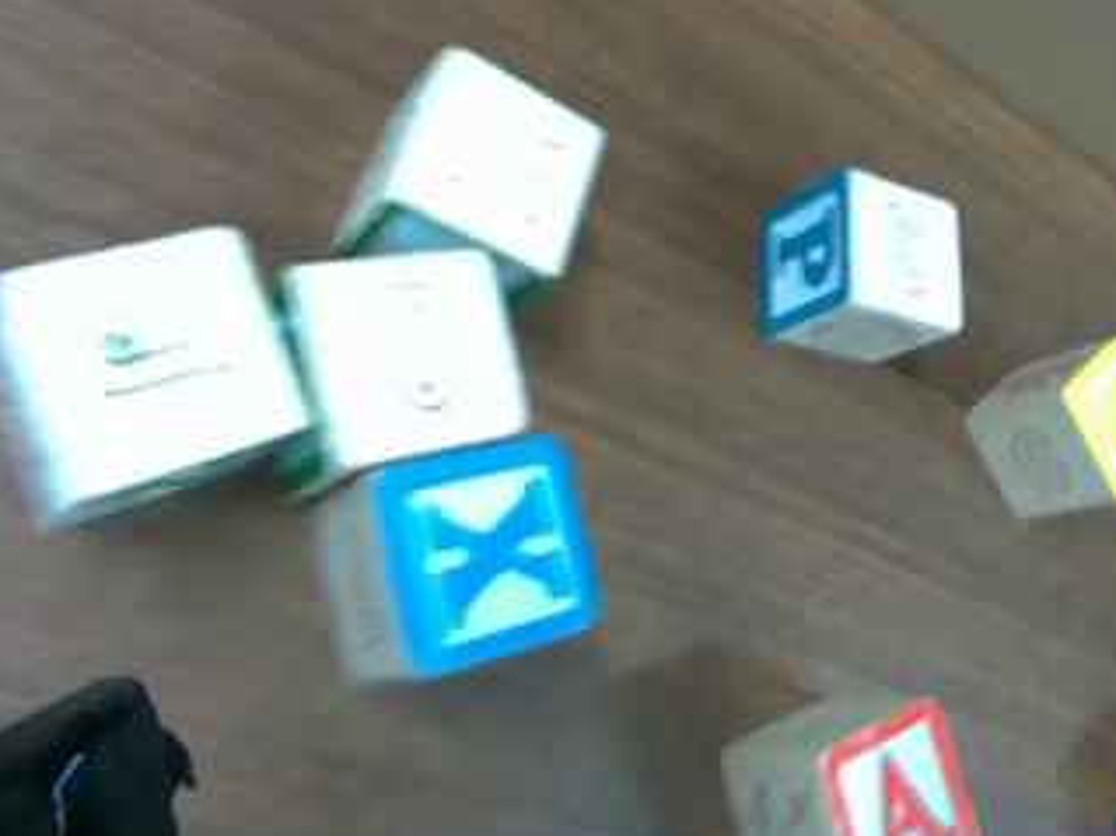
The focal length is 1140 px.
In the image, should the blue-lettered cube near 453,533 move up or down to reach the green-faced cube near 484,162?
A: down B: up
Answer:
B
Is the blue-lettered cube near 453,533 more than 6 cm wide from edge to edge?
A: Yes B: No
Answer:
B
